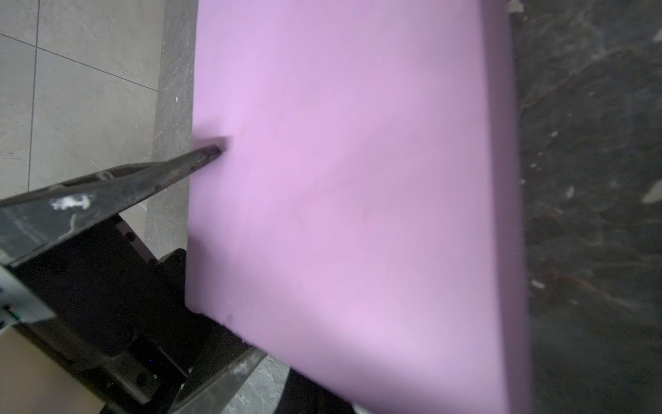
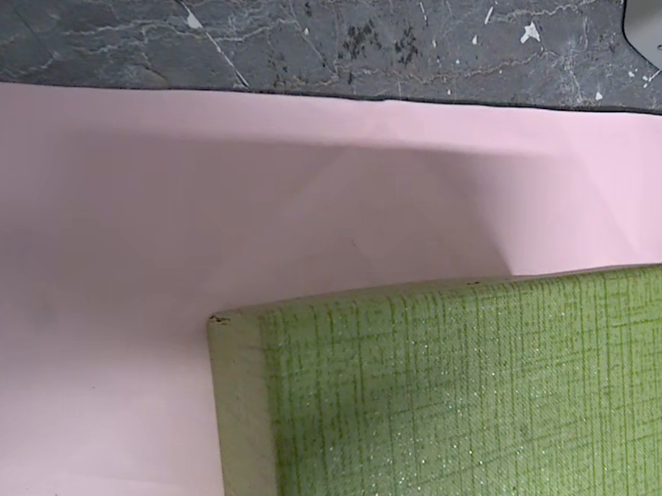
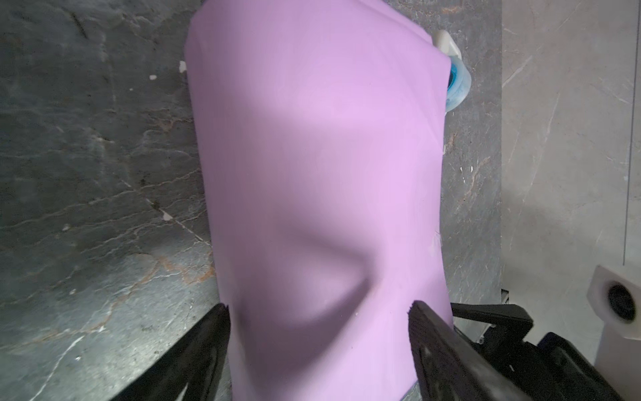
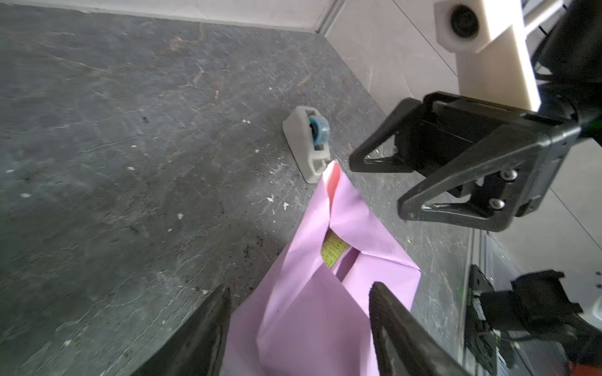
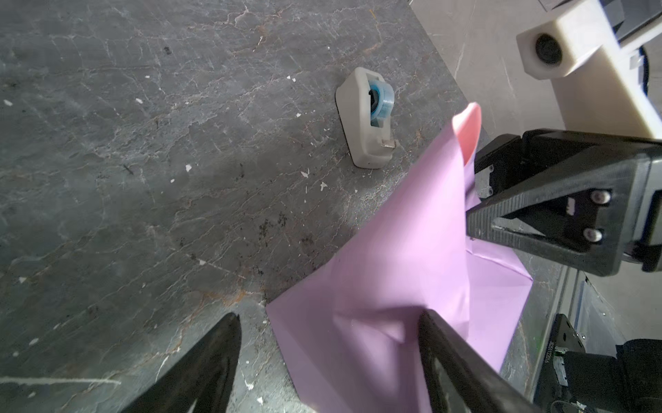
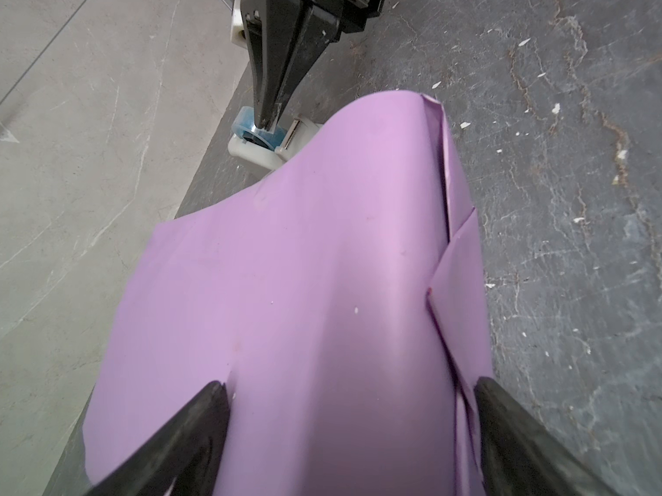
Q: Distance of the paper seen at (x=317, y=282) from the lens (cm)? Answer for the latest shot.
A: 9.6 centimeters
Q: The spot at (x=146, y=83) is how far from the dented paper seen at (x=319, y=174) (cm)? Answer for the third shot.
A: 10.5 centimeters
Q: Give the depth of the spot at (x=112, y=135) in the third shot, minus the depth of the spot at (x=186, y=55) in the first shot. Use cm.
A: -26.5 centimeters
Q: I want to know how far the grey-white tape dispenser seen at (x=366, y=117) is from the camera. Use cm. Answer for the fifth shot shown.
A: 28.9 centimeters
